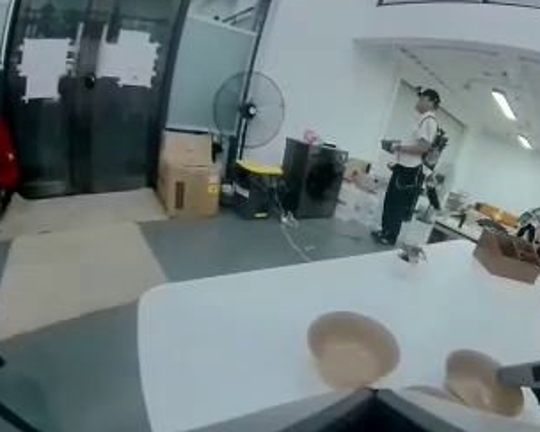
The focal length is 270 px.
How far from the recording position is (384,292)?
0.488 metres

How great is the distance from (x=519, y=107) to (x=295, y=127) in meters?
3.787

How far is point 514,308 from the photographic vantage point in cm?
44.9

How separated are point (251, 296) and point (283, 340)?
0.108m

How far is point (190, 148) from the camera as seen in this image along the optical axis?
9.548ft

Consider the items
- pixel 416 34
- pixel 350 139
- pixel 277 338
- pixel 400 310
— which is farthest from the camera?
pixel 350 139

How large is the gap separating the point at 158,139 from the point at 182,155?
0.574 metres

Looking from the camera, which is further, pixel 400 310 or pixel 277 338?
pixel 400 310

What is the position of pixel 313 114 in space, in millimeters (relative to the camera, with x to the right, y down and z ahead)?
(520, -1359, 3551)

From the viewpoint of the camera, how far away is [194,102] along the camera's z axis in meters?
3.171

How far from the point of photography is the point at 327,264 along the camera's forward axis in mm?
577

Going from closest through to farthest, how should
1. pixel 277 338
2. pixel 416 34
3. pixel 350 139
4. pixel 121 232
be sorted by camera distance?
pixel 277 338 → pixel 121 232 → pixel 416 34 → pixel 350 139

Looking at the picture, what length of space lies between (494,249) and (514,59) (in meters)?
3.052

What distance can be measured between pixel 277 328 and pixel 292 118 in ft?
11.050

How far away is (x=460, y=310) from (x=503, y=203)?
5.884 m

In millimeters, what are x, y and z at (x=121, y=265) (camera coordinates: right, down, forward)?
(-1008, 298, 1822)

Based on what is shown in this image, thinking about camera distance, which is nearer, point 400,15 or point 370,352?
point 370,352

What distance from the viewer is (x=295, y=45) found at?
3.116m

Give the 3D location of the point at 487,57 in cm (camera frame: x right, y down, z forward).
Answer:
(255.1, -223.4, 252.6)

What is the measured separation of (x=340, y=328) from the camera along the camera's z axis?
329 mm

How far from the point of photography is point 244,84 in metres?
3.076

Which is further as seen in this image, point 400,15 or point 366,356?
point 400,15

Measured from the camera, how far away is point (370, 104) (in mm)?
3951
